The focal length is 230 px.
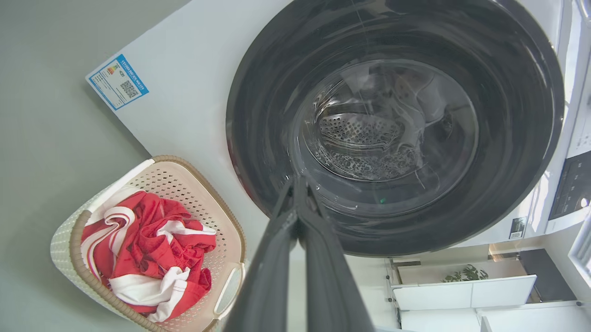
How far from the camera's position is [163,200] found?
472 mm

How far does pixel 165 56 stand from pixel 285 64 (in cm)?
19.3

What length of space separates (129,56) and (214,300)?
18.40 inches

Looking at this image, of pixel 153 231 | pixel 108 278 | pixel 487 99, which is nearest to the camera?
pixel 487 99

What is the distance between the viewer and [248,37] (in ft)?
0.992

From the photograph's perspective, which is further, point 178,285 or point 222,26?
point 178,285

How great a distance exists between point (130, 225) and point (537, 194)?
0.714 metres

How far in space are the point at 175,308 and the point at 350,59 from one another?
0.509 meters

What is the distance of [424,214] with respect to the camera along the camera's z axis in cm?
42.4

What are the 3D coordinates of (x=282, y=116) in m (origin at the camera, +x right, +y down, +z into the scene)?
(-0.020, -0.096, 0.365)

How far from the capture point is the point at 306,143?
1.365 feet

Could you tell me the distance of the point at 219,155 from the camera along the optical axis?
1.425ft

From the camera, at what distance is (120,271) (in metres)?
0.358

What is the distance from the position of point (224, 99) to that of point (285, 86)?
106 millimetres

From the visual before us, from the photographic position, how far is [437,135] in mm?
361

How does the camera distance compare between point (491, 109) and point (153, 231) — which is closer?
point (491, 109)

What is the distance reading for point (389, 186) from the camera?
0.453 metres

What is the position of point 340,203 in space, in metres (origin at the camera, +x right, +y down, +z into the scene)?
(0.097, 0.058, 0.479)

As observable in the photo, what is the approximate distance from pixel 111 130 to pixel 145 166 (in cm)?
18.7

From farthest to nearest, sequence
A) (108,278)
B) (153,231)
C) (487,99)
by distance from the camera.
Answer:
(153,231) > (108,278) > (487,99)

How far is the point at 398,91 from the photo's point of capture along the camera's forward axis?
0.336 m

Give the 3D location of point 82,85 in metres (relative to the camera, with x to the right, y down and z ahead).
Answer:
(-0.409, -0.174, 0.413)
